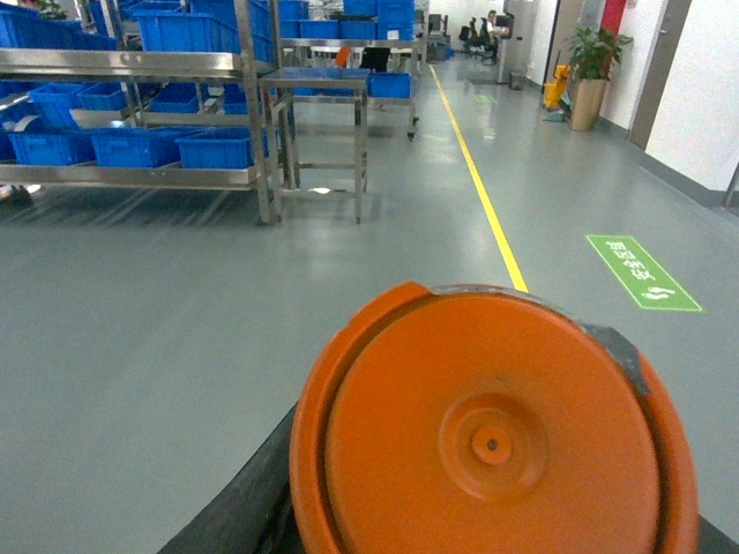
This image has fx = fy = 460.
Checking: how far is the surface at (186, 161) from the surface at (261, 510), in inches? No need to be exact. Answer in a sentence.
From the surface at (186, 161) to the surface at (261, 510) it is 103 inches.
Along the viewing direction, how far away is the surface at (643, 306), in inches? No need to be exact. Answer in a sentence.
The estimated depth of the surface at (643, 306) from the camera is 79 inches.
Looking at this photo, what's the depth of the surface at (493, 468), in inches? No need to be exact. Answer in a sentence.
The range from the camera to the surface at (493, 468) is 3 inches.
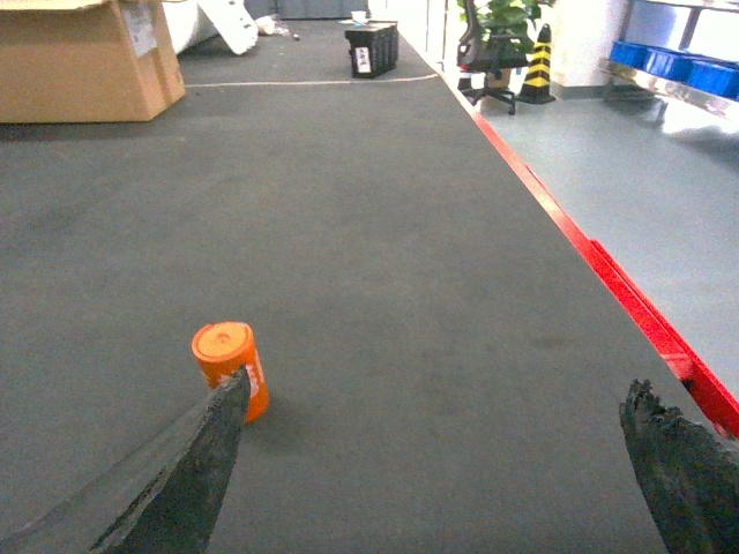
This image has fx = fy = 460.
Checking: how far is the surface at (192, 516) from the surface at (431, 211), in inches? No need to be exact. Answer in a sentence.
From the surface at (192, 516) to the surface at (431, 211) it is 26 inches.
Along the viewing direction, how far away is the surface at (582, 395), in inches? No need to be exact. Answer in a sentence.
The estimated depth of the surface at (582, 395) from the camera is 16 inches.
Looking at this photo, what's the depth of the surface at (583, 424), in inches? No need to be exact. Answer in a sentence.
The range from the camera to the surface at (583, 424) is 15 inches.
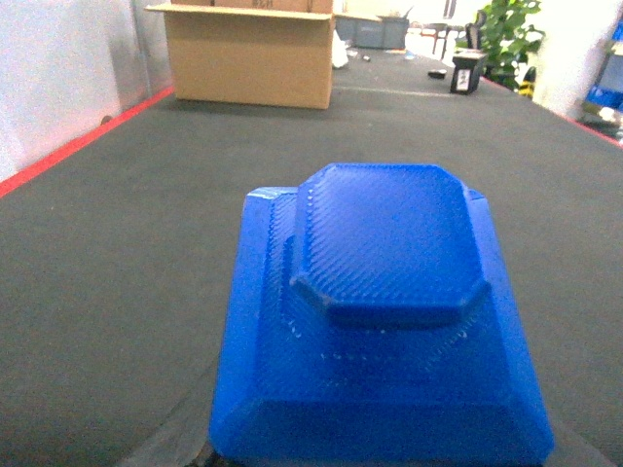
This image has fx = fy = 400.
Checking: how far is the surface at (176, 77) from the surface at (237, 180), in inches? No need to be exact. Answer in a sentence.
From the surface at (176, 77) to the surface at (237, 180) it is 25 inches.
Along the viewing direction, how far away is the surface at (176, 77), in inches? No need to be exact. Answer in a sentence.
The estimated depth of the surface at (176, 77) from the camera is 45 inches.
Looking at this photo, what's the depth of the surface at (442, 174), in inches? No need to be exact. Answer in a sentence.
The range from the camera to the surface at (442, 174) is 3 inches.
